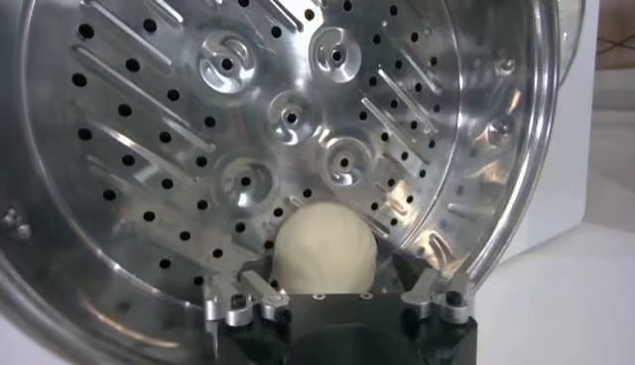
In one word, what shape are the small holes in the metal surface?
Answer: Round
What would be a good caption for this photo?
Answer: A robotic gripper holds a pale, rounded item over a perforated shiny metal steamer.
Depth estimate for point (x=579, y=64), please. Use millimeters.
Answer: 514 mm.
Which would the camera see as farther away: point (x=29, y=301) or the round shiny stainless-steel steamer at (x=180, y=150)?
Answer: I think the round shiny stainless-steel steamer at (x=180, y=150).
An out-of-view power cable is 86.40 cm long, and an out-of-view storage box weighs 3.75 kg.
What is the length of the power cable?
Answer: The power cable is 86.40 cm long.
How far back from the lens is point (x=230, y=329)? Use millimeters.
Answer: The depth is 139 mm.
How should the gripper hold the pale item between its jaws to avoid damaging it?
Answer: Gently, with a light squeeze
